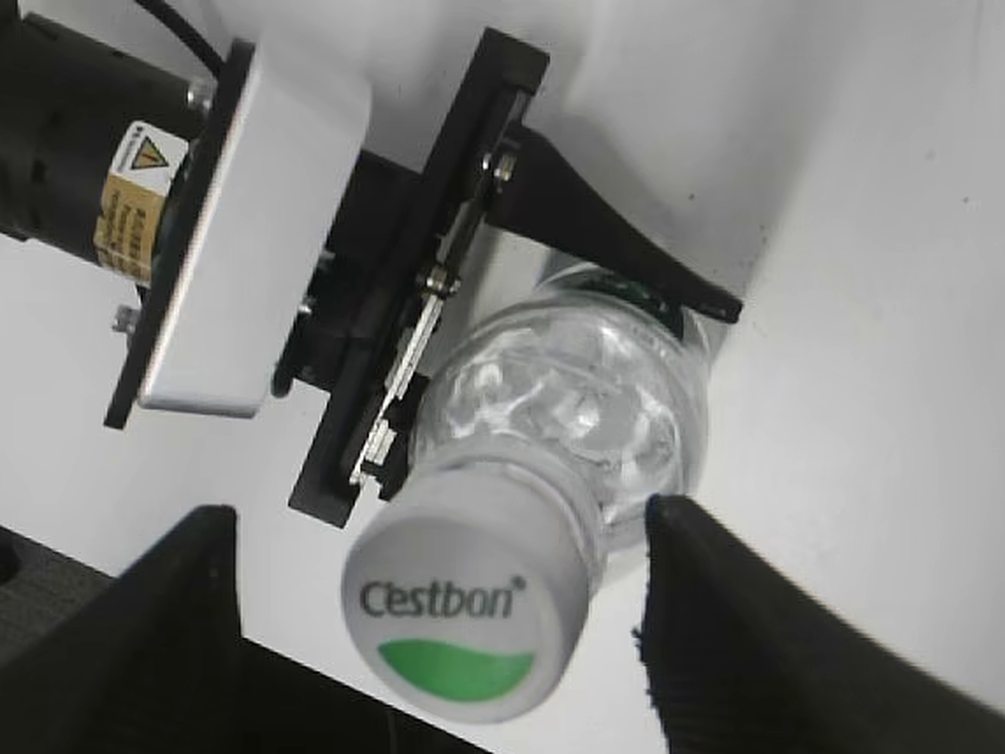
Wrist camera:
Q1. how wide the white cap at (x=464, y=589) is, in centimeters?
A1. About 2.9 centimeters across.

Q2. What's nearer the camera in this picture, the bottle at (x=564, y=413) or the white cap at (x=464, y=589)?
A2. Going with the white cap.

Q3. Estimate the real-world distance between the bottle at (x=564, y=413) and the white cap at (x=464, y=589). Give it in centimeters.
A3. It's about 4.9 centimeters.

